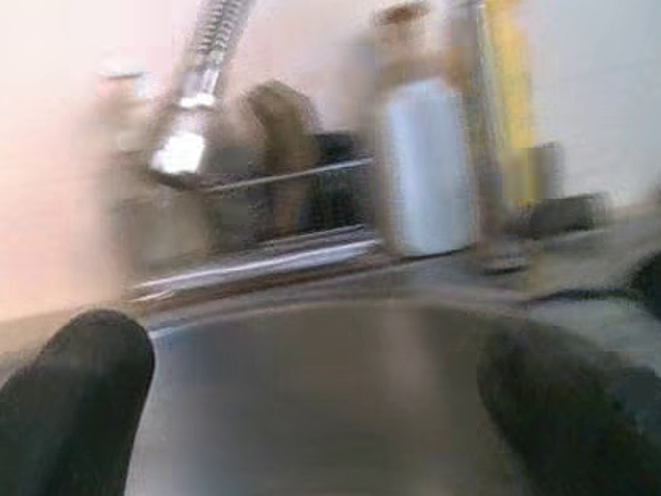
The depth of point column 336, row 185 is 50.5 cm.
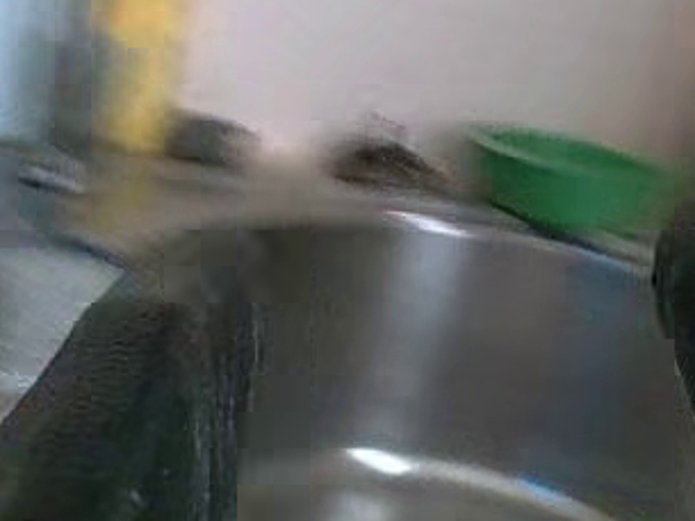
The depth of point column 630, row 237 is 60.5 cm.
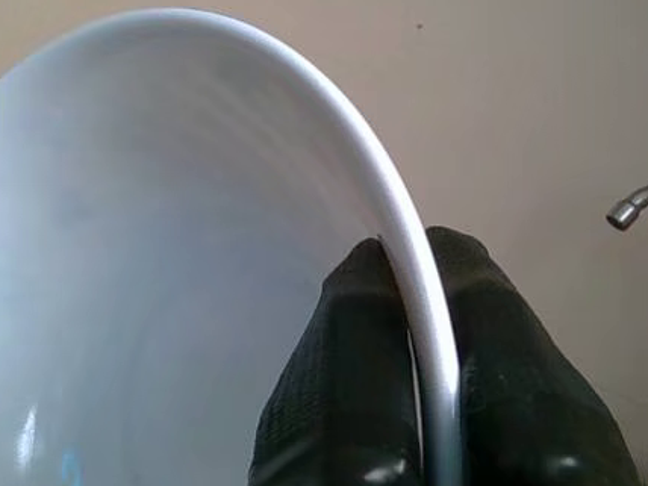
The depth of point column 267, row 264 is 13.2 cm.
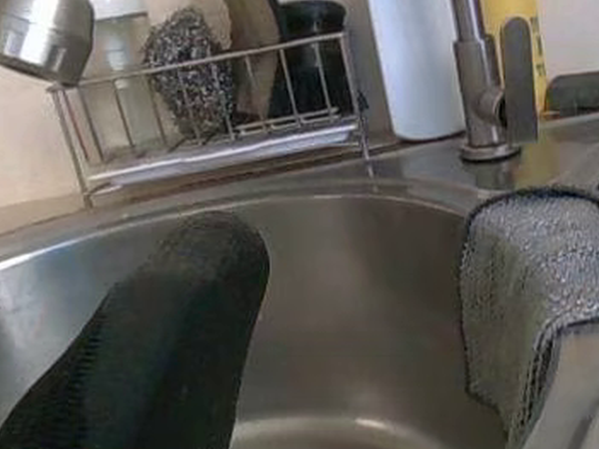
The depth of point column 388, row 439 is 46.2 cm.
